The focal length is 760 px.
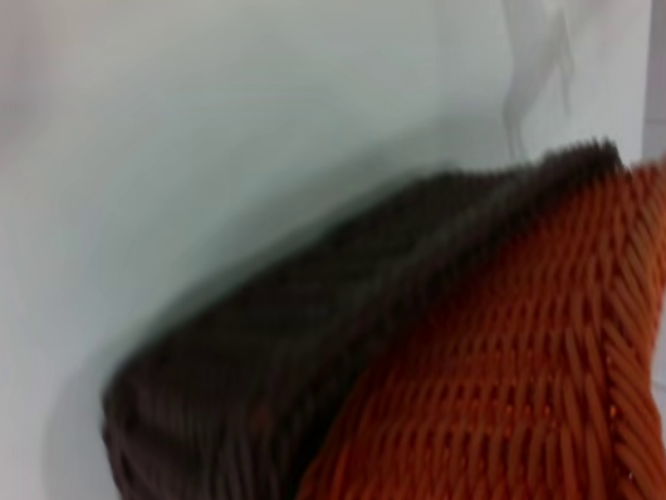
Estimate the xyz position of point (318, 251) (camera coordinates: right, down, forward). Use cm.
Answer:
(-0.7, 0.1, 34.9)

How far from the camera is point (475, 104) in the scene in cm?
45.3

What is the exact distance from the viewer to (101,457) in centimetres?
28.7

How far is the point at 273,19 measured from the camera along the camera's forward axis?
0.992ft

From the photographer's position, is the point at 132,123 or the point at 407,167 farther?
the point at 407,167

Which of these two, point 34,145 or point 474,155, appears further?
point 474,155

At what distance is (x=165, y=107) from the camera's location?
270 mm

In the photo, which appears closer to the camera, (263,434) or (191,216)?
(263,434)

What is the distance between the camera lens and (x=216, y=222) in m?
0.30

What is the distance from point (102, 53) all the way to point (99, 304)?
8.6 cm

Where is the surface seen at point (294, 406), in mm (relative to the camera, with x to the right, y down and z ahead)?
(-11, 46, 223)

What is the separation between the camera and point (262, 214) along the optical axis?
32.5cm

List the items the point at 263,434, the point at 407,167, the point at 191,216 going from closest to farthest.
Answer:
the point at 263,434 → the point at 191,216 → the point at 407,167

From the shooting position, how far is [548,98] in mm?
533

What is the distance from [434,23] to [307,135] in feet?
0.35

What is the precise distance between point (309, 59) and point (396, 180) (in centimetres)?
10.0

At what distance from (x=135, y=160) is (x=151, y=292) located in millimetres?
51

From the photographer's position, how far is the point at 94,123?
0.25m

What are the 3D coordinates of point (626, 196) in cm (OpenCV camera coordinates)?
(12.6, -2.3, 33.0)

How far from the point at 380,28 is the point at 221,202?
0.12 m

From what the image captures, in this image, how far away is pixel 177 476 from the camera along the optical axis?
0.24 metres

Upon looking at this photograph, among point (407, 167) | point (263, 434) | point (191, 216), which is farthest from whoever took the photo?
point (407, 167)

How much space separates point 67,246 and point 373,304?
4.08 inches
